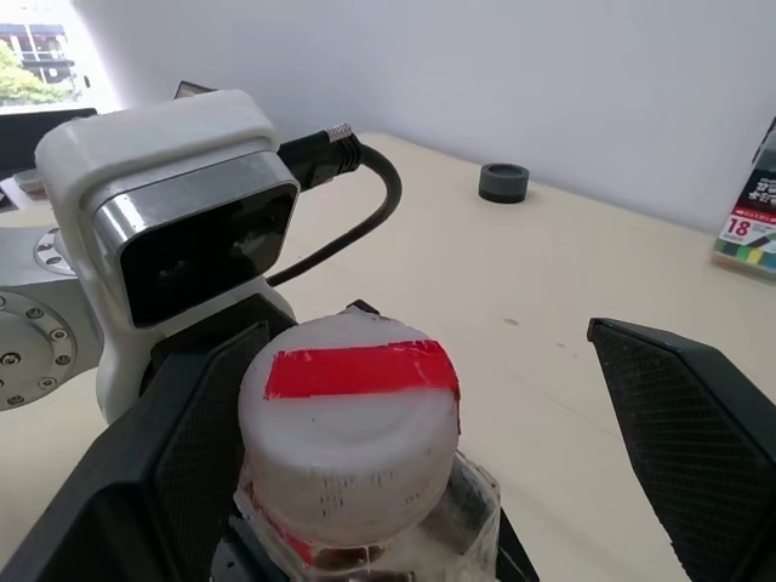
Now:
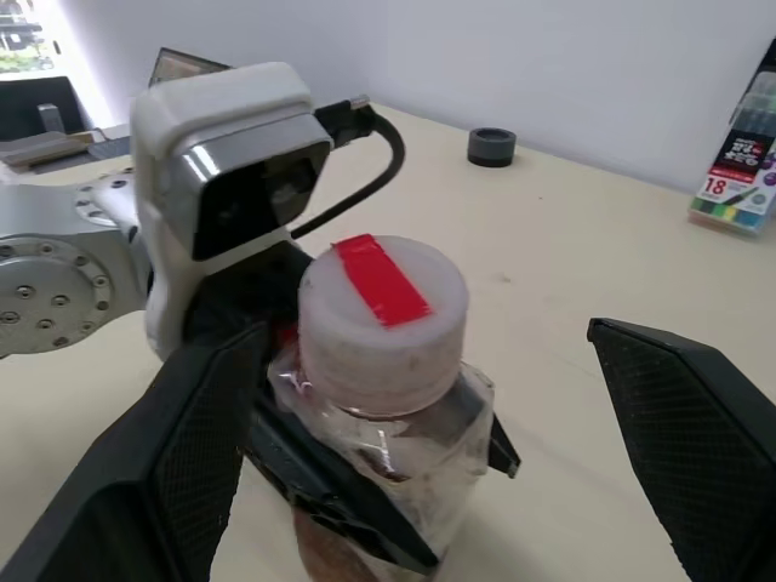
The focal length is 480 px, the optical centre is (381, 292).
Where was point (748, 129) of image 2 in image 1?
[773, 169]
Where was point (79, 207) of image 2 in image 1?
[40, 253]
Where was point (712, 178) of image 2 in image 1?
[735, 219]
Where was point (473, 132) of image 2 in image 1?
[485, 167]
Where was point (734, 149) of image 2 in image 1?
[758, 189]
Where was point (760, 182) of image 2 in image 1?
out of view
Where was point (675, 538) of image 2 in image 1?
on the gripper
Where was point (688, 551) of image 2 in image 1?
on the gripper
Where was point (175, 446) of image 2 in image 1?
on the gripper
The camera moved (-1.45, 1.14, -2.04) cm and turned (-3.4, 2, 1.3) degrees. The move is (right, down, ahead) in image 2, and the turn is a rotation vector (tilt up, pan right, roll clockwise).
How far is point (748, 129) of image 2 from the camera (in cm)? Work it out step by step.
In image 1: (773, 169)
Lens distortion: small
Without the rotation = (773, 169) rotated by (3.4, -2, -1.3) degrees = (749, 133)
Parallax in y = 133 - 129 = 4 px, too small to triangulate
Estimated depth ≈ 49.9 cm
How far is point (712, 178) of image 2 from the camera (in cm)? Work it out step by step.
In image 1: (735, 219)
Lens distortion: small
Without the rotation = (735, 219) rotated by (3.4, -2, -1.3) degrees = (711, 184)
Parallax in y = 184 - 178 = 6 px, too small to triangulate
Estimated depth ≈ 51.9 cm
